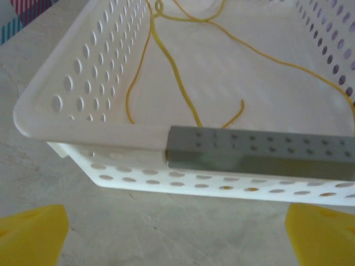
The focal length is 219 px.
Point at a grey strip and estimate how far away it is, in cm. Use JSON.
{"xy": [260, 156], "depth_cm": 7.2}
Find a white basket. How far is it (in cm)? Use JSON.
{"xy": [84, 130], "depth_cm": 8.3}
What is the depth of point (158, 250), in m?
0.129
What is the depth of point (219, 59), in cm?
23.9
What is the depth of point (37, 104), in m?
0.093
